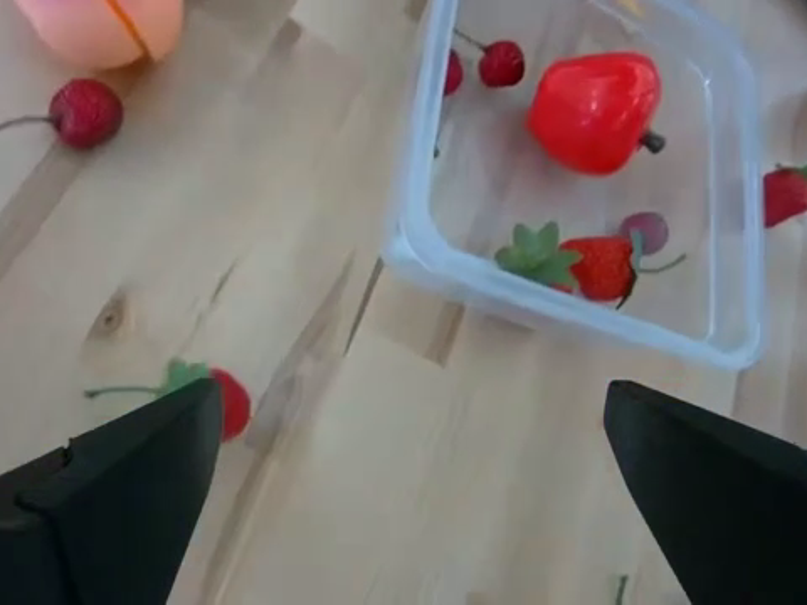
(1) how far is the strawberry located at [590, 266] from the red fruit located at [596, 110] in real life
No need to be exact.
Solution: 7 centimeters.
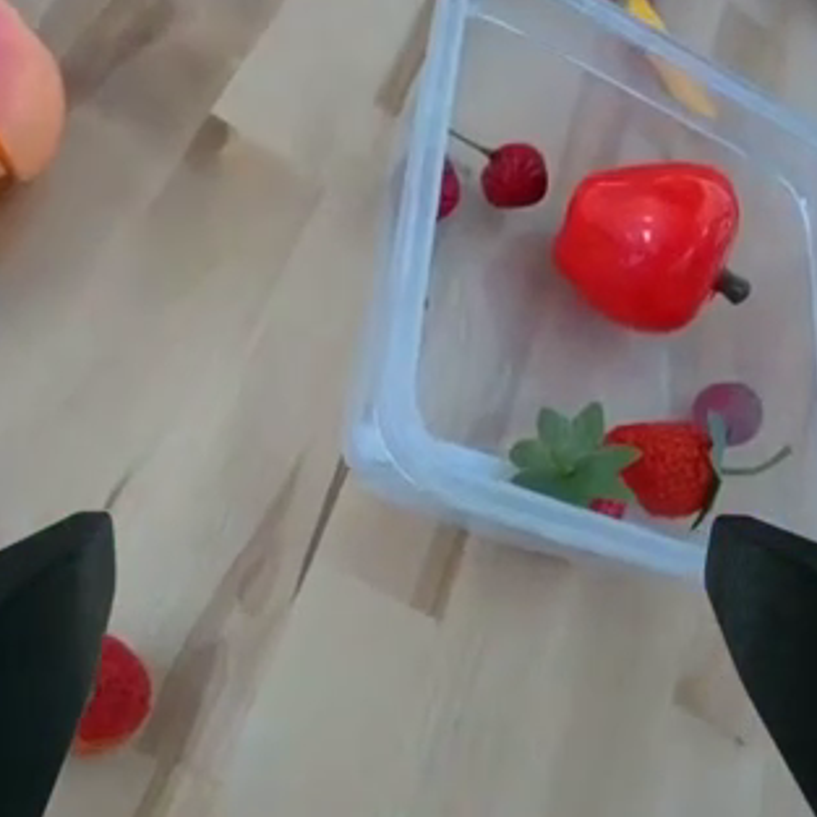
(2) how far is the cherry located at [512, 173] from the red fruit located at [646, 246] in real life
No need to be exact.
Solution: 5 centimeters.
